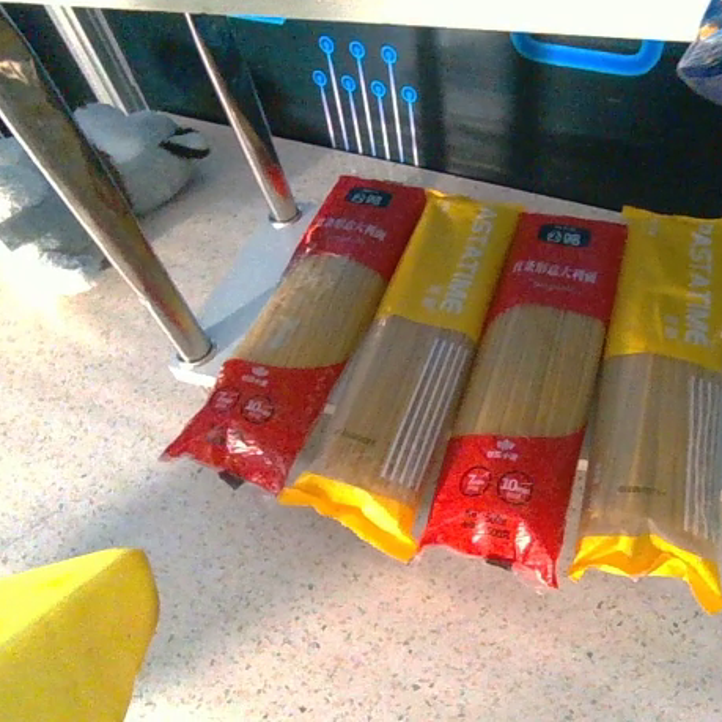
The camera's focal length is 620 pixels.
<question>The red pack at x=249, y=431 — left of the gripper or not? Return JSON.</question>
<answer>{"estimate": true}</answer>
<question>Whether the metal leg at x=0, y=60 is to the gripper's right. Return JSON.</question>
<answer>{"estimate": false}</answer>
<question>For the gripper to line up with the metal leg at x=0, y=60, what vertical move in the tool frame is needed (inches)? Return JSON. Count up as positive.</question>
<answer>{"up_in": 2.7}</answer>
